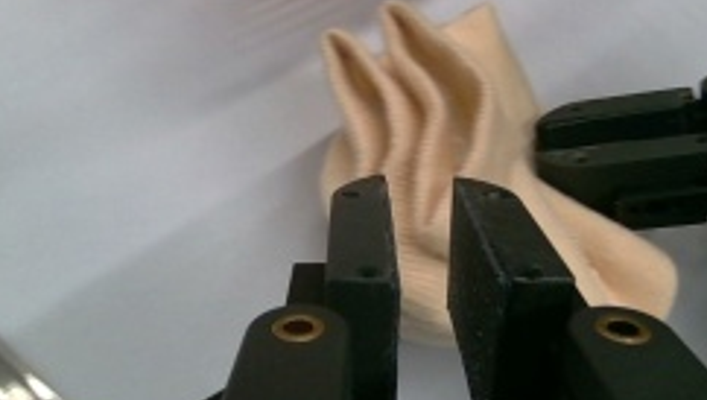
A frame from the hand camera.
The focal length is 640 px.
What is the direct line distance between the spot at 594,156 and the spot at 62,106, in inches?
5.2in.

The spot at 439,258 and the spot at 261,179: which of them is farther from the lens?
The spot at 261,179.

From the camera's point of view, how much farther is the spot at 62,106 than the spot at 536,305, in inches?
3.2in.

Looking at this photo, would you say the spot at 688,337 is nearer to the camera than the spot at 276,278? (Y/N)
N.

The spot at 439,258 is how far from the spot at 536,305, in inches?
1.9in.

The spot at 688,337 to the spot at 261,179, how far, in inches?
5.0in.

What's the range from the camera to the spot at 594,156, in inches?
6.4in.

